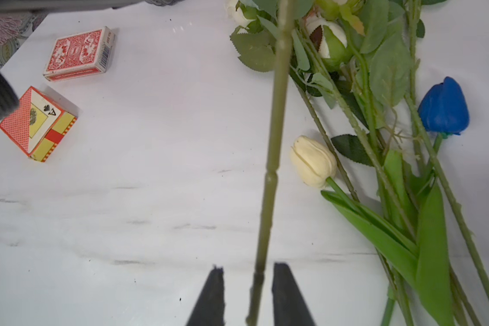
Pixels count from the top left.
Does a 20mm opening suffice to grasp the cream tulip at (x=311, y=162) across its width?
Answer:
nope
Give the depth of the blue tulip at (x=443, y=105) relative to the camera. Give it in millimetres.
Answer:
231mm
